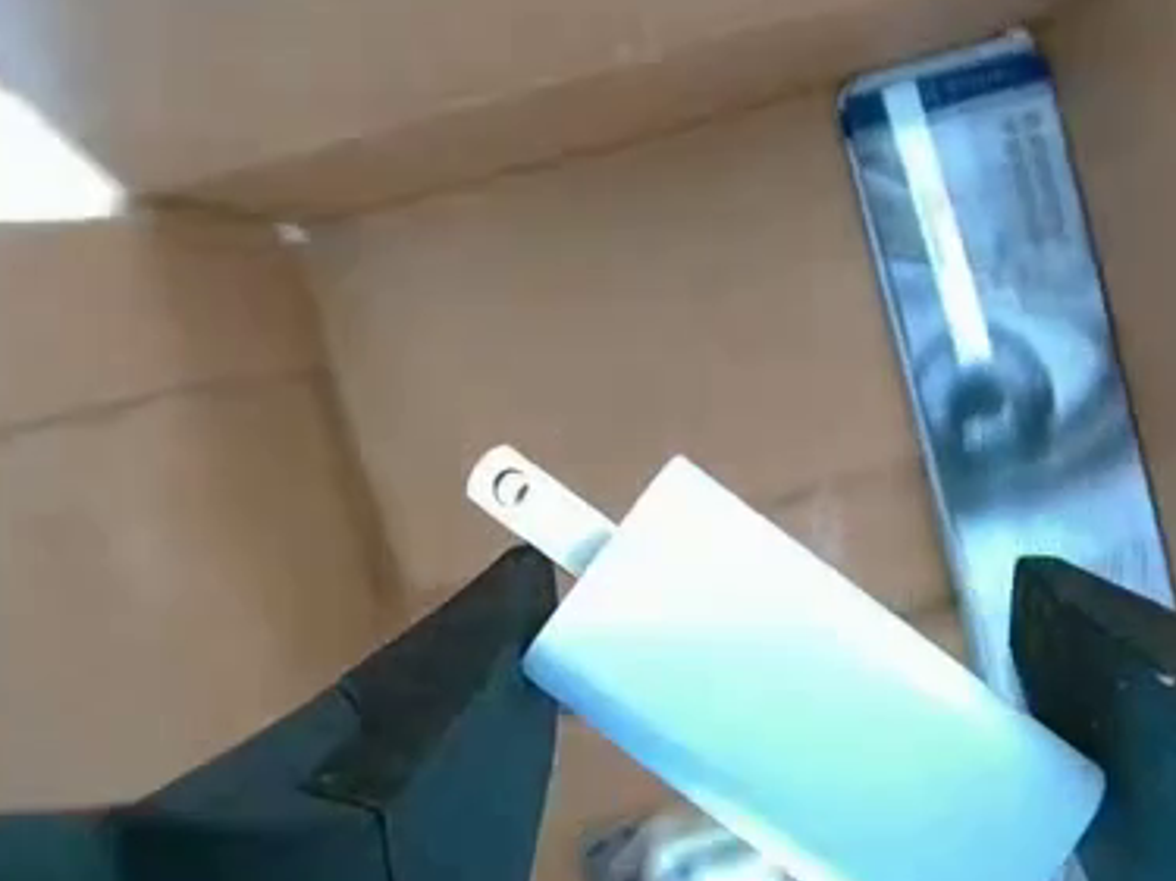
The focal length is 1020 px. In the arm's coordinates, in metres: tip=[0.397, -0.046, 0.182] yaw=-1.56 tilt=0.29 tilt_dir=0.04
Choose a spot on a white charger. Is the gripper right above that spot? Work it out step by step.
White charger: at (807, 694)
Spot straight below the gripper: (805, 602)
Gap right in the picture ≈ -0.002 m
Gap up in the picture ≈ -0.002 m
Picture right, in the arm's axes = (cos(yaw), sin(yaw)) = (cos(-1.56), sin(-1.56)) = (0.011, -1.000)
Picture up, in the arm's axes = (-sin(yaw), cos(yaw)) = (1.000, 0.011)
Move = gap right × picture right + gap up × picture up = -0.002 × (0.011, -1.000) + (-0.002) × (1.000, 0.011) = (-0.002, 0.002) m
New position = tip + move = (0.397, -0.046) + (-0.002, 0.002) = (0.395, -0.044) m
Length of the move = √((-0.002)² + 0.002²) = 0.003 m
Lined up (within 0.02 m)? 0.003 < 0.02, so yes
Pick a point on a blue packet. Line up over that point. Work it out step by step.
Blue packet: at (995, 333)
Spot straight below the gripper: (805, 602)
Gap right in the picture ≈ 0.066 m
Gap up in the picture ≈ 0.034 m
Picture right, in the arm's axes = (cos(yaw), sin(yaw)) = (cos(-1.56), sin(-1.56)) = (0.011, -1.000)
Picture up, in the arm's axes = (-sin(yaw), cos(yaw)) = (1.000, 0.011)
Move = gap right × picture right + gap up × picture up = 0.066 × (0.011, -1.000) + 0.034 × (1.000, 0.011) = (0.035, -0.066) m
New position = tip + move = (0.397, -0.046) + (0.035, -0.066) = (0.432, -0.112) m
Length of the move = √(0.035² + (-0.066)²) = 0.075 m
Lined up to begin with (within 0.02 m)? 0.075 ≥ 0.02, so no
